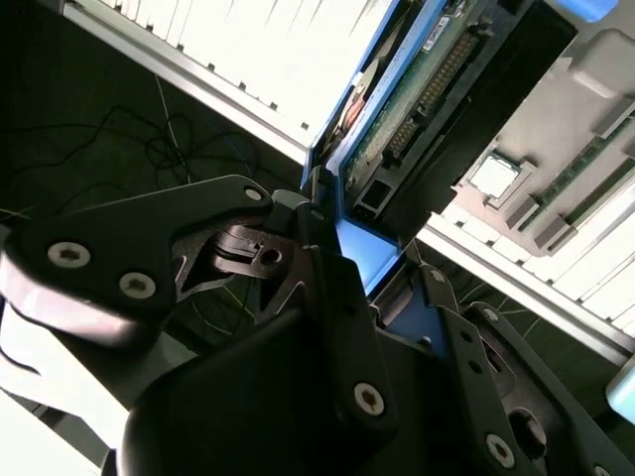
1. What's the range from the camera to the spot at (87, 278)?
roughly 6.6 cm
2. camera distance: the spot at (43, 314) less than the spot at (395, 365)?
yep
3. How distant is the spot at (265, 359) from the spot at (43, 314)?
roughly 3.8 cm
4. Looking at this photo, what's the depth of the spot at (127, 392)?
roughly 6.3 cm
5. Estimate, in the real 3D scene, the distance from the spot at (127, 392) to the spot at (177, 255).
roughly 3.3 cm
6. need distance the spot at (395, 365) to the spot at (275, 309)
roughly 3.3 cm
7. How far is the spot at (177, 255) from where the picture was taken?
roughly 8.8 cm
